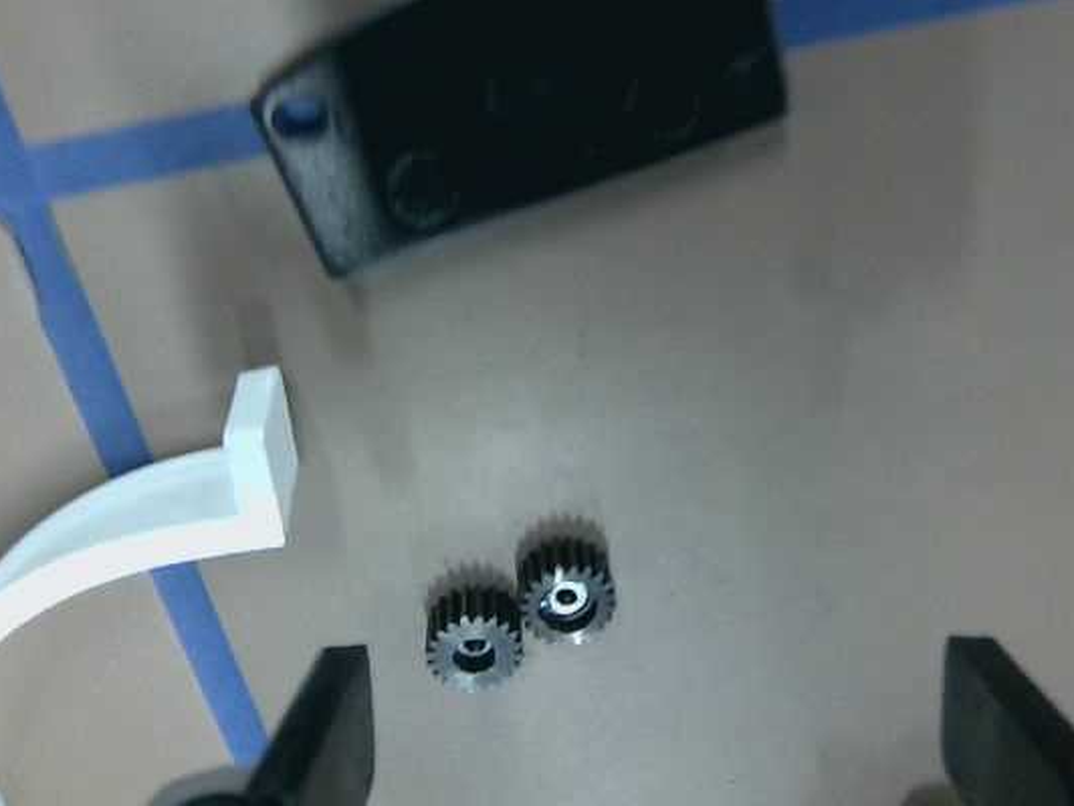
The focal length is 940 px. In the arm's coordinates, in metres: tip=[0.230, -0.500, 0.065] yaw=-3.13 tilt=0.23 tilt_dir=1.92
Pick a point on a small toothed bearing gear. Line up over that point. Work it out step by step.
Small toothed bearing gear: at (566, 584)
Where the gripper would land: (619, 514)
Offset right in the image ≈ -0.012 m
Offset up in the image ≈ -0.013 m
Image right, in the arm's axes = (cos(yaw), sin(yaw)) = (cos(-3.13), sin(-3.13)) = (-1.000, -0.012)
Image up, in the arm's axes = (-sin(yaw), cos(yaw)) = (0.012, -1.000)
Move = offset right · image right + offset up · image up = -0.012 · (-1.000, -0.012) + (-0.013) · (0.012, -1.000) = (0.012, 0.013) m
Goal = tip + move = (0.230, -0.500) + (0.012, 0.013) = (0.242, -0.487) m
Distance to move = √(0.012² + 0.013²) = 0.018 m
Lined up to begin with (within 0.02 m)? 0.018 < 0.02, so yes
